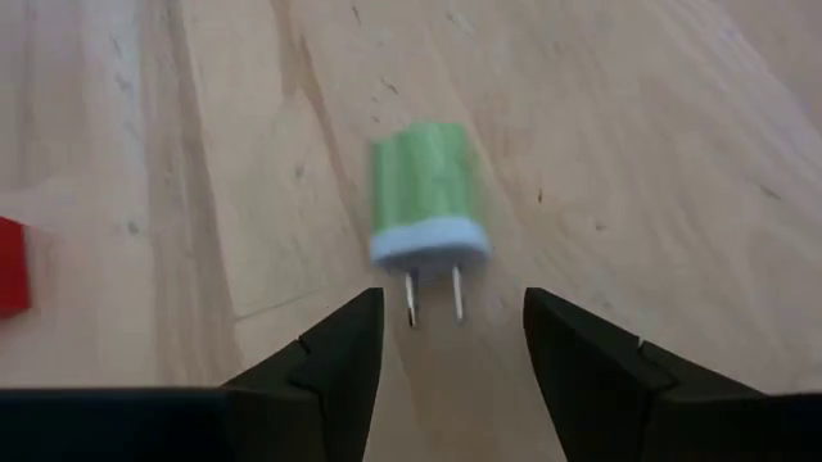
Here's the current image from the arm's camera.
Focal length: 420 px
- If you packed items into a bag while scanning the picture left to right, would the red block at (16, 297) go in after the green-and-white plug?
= no
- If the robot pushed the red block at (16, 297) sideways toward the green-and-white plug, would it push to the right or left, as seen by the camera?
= right
